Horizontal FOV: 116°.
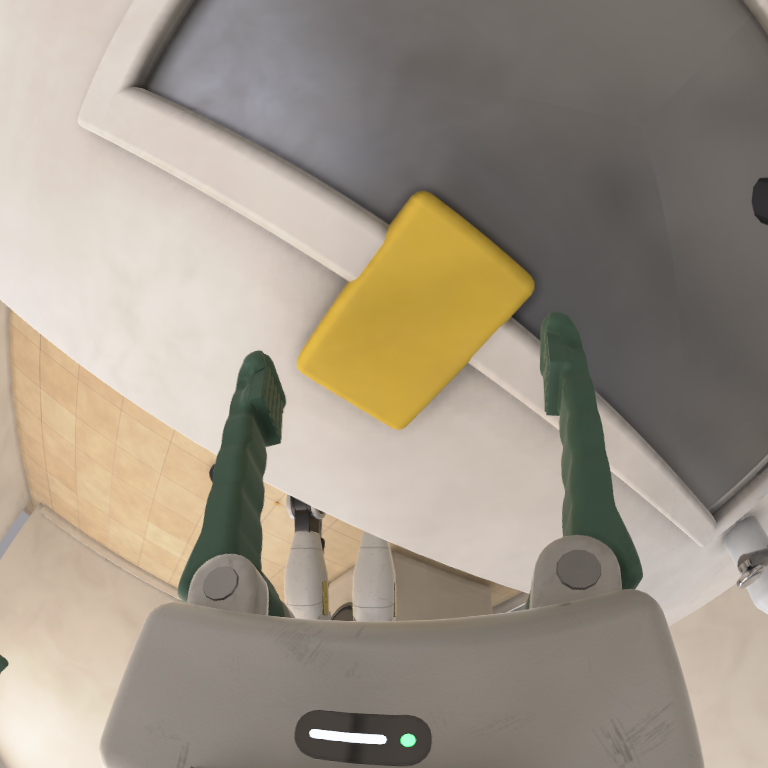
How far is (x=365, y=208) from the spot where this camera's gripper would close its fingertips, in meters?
0.099

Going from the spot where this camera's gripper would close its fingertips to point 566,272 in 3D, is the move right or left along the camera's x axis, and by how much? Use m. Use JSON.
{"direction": "right", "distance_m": 0.107}

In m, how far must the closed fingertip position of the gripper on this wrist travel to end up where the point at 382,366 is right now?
0.062

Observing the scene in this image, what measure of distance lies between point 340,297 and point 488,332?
0.091 m

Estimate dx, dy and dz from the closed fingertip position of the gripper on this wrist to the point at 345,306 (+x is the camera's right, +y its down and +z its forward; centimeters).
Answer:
(-3.3, -3.4, 4.1)

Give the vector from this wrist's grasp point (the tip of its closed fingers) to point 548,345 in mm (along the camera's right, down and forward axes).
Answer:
(54, -4, -37)

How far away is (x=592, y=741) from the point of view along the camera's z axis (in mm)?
28

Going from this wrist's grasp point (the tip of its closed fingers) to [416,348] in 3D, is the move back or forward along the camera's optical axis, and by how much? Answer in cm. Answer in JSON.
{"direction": "forward", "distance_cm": 5.3}

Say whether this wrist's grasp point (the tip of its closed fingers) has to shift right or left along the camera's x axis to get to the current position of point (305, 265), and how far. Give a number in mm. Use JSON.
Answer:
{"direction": "left", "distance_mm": 61}

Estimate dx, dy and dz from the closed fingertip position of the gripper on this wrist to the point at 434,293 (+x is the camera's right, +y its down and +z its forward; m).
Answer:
(0.018, -0.040, 0.033)

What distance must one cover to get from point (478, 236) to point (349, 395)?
0.423 feet

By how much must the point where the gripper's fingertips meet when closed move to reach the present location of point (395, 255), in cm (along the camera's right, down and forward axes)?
(-0.4, -5.9, 2.3)

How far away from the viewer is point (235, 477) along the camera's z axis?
0.359 feet

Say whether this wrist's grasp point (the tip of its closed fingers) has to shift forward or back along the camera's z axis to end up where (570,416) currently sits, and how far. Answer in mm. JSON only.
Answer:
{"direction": "back", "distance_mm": 70}

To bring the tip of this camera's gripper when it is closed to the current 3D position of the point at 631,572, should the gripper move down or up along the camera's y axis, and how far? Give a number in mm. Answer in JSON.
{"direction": "down", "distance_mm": 50}

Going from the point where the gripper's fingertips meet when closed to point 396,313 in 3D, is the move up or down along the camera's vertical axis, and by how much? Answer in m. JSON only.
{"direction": "up", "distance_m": 0.029}

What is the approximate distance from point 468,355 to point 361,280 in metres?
0.079

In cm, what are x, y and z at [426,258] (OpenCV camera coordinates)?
(2.3, -6.9, 19.9)

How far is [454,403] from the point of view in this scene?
0.281m

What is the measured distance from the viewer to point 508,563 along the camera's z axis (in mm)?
398
